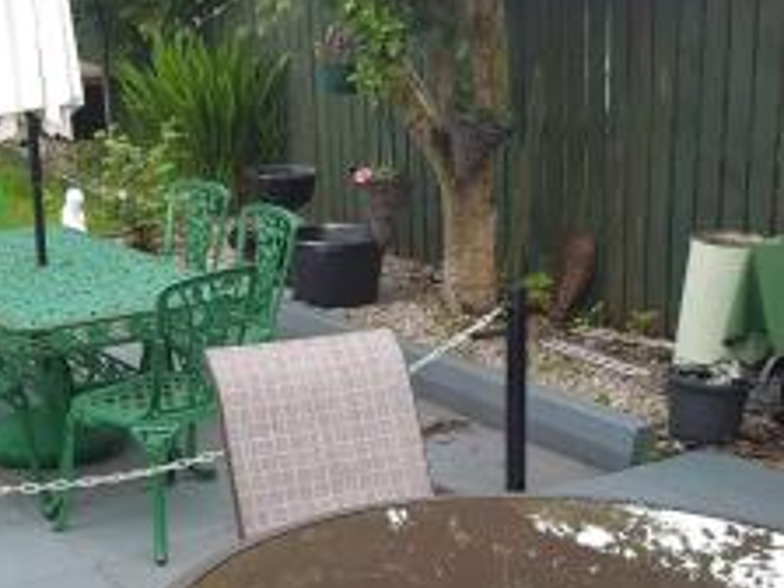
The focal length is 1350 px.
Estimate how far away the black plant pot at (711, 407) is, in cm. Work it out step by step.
Opposite edges: (666, 401), (746, 401)
Actual span ≈ 29.0 cm
Apparent span = 746 - 666 = 80 px
Depth = focal length * actual span / apparent span = 1350 * 29.0 / 80 = 489.4 cm
